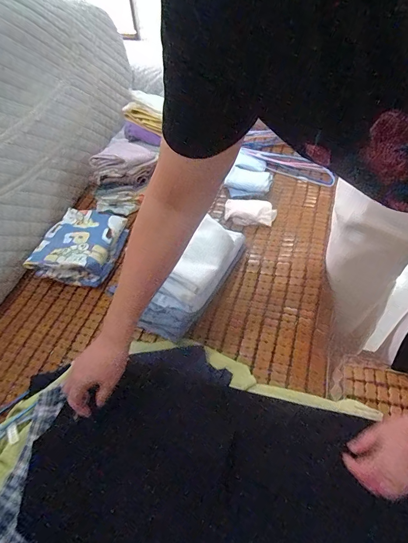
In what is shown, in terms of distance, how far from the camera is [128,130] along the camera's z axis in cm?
102.1

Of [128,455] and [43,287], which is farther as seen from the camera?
[43,287]

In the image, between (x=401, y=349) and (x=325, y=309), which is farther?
(x=325, y=309)

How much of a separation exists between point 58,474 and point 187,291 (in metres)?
0.347

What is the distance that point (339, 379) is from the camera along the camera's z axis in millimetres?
588

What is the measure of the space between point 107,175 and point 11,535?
0.739 meters

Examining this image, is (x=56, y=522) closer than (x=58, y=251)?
Yes

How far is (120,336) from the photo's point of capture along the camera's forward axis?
1.514 ft

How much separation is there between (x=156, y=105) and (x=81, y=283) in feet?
2.052

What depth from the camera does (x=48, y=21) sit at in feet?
3.043

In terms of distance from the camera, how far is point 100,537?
0.457 meters

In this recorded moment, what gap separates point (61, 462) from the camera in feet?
1.626

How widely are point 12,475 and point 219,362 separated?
0.364 meters

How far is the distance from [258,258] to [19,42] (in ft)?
2.690

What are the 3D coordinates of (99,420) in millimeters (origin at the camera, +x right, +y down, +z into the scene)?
(-175, 249, 541)

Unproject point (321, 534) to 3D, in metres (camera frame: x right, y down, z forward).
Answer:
(0.167, 0.374, 0.461)

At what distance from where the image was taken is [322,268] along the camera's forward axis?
708mm

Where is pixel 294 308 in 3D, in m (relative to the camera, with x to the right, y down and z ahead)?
(0.186, 0.077, 0.668)

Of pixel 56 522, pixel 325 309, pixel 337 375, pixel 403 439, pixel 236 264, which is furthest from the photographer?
pixel 236 264

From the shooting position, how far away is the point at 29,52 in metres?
0.847

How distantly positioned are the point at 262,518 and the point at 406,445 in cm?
24.5

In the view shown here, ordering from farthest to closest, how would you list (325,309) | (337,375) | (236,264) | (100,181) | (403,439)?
(100,181), (236,264), (325,309), (337,375), (403,439)

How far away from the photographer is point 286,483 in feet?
1.686
